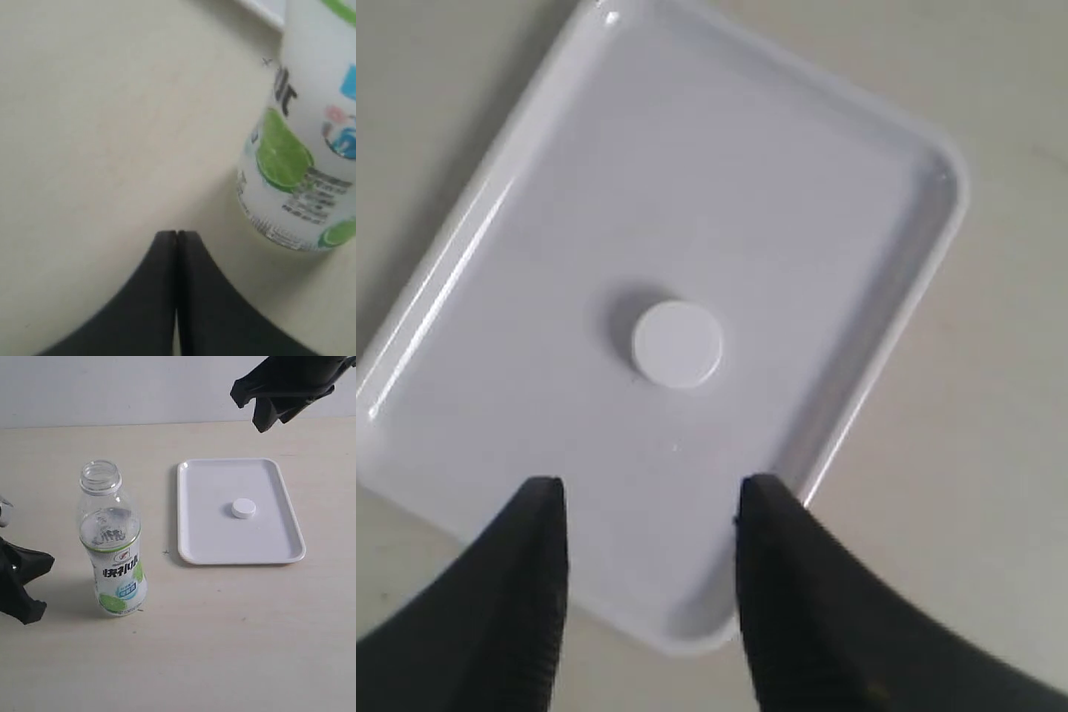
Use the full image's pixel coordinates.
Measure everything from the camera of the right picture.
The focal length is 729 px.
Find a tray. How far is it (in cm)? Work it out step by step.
Position in the image: (767, 178)
Edge pixels: (439, 190), (850, 423)
Span in pixels = sqrt((850 - 439)^2 + (423 - 190)^2) = 472 px
Physical span: about 21.1 cm
Distance from the camera = focal length * physical span / span in pixels = 729 * 21.1 / 472 = 32.6 cm
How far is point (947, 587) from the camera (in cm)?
32.0
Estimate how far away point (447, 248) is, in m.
0.324
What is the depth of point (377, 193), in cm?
33.2
